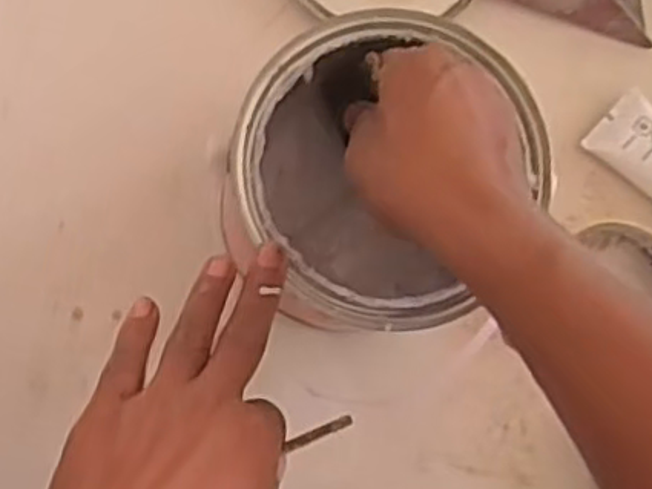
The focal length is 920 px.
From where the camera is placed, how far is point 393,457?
58.2 cm

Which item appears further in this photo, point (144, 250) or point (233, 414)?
point (144, 250)

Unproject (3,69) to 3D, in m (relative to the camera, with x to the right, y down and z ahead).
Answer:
(-0.203, -0.110, 0.570)

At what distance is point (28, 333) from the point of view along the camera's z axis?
56.2cm

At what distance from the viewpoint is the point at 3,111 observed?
0.569 metres

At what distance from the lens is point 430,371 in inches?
22.88

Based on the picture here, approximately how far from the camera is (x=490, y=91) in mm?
409

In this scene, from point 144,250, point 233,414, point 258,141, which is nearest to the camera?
point 233,414

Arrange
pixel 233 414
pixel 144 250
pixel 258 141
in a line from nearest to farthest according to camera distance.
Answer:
pixel 233 414
pixel 258 141
pixel 144 250

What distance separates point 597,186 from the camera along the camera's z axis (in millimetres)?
614

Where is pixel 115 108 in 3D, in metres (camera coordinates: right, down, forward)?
(-0.133, -0.086, 0.576)

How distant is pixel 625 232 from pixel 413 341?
0.157 m

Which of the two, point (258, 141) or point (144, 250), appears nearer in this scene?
point (258, 141)

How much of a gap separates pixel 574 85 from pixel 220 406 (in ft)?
1.214

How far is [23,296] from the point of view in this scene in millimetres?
564

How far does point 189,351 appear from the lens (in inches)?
15.02

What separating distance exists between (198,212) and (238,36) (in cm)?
11.5

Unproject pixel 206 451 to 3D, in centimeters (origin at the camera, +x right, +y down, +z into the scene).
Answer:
(-4.3, 7.5, 33.2)

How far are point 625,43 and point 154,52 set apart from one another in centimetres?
31.0

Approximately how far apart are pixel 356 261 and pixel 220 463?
195mm

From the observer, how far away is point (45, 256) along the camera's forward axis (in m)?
0.567

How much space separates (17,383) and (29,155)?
142mm
